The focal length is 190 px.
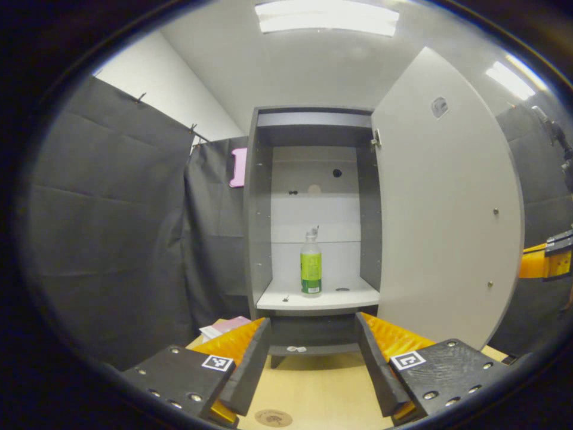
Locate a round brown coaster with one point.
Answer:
[273,417]

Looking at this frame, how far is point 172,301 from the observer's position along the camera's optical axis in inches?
36.52

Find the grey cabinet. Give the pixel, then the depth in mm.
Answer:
[260, 203], 597 mm

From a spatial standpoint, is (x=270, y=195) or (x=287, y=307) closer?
(x=287, y=307)

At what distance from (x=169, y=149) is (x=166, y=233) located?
0.640 metres

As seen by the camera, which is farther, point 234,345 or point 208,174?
point 208,174

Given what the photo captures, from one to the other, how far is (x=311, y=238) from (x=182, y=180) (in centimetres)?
111.2

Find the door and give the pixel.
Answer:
(445, 209)

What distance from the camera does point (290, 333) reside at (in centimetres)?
46.7

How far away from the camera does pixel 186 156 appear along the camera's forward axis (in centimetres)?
124.8

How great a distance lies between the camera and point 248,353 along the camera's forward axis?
3.29 inches

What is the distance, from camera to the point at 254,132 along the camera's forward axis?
50.7cm

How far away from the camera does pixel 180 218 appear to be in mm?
1123

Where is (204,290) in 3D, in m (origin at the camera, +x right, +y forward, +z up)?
(-0.583, 1.147, -0.584)

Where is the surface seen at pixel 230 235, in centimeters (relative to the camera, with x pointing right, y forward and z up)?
(-35.7, 117.4, -14.6)

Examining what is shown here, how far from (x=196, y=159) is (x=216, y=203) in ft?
1.453

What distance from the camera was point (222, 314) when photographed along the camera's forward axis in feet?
3.704

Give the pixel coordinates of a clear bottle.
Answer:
(310,266)

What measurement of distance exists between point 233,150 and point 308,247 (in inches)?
44.06

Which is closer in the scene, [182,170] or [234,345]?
[234,345]

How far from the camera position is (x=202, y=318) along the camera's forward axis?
1059 millimetres
